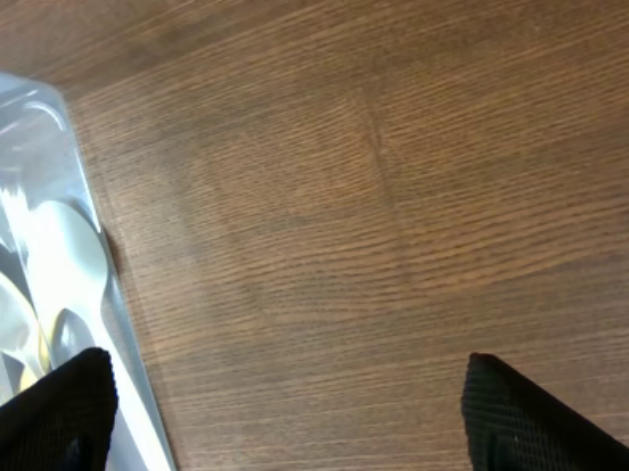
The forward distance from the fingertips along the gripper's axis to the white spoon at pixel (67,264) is 6.5 inches.
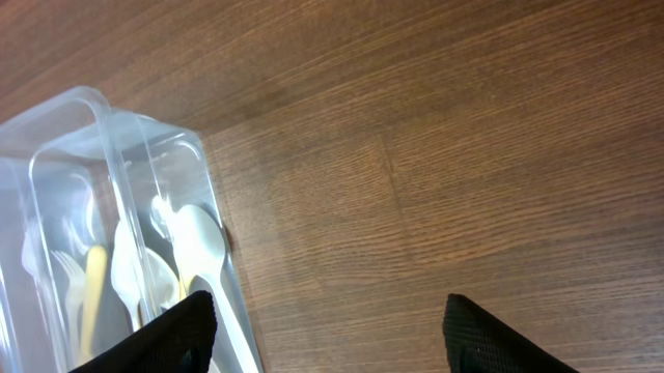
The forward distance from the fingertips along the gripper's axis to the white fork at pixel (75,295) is 7.4 inches.
